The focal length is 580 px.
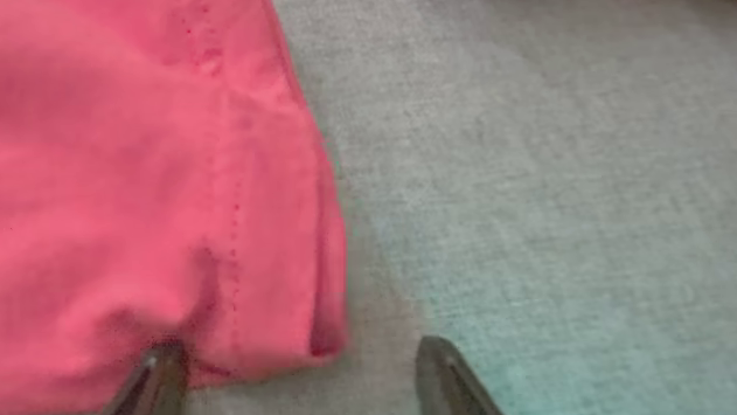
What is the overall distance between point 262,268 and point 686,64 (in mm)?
122

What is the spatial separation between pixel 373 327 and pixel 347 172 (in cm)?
3.6

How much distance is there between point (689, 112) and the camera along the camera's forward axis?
0.146 metres

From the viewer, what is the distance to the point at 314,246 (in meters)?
0.094

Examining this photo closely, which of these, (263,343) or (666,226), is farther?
(666,226)

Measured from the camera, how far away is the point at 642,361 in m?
0.106

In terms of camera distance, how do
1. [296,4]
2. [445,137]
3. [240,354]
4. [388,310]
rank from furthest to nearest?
[296,4]
[445,137]
[388,310]
[240,354]

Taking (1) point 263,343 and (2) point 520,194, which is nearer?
(1) point 263,343

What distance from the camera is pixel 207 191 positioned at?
0.094m

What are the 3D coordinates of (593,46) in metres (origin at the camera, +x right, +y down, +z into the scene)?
(0.054, -0.038, 0.157)

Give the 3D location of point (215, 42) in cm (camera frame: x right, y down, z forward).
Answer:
(-3.1, -3.3, 11.9)

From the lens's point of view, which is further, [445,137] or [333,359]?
[445,137]

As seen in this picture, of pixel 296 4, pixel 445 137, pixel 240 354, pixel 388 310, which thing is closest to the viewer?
pixel 240 354

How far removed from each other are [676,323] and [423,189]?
0.053 m

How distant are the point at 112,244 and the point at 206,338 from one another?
25 mm

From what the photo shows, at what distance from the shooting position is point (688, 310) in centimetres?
11.4

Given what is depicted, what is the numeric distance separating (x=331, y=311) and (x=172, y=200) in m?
0.033

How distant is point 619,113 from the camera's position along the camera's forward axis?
14.3 centimetres

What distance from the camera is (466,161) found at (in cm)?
12.9

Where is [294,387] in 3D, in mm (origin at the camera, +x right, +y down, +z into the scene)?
(-13, 31, 96)

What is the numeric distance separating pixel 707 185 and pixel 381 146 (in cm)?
6.9

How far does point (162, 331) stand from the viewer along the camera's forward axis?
9.1 centimetres

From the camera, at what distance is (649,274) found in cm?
11.8
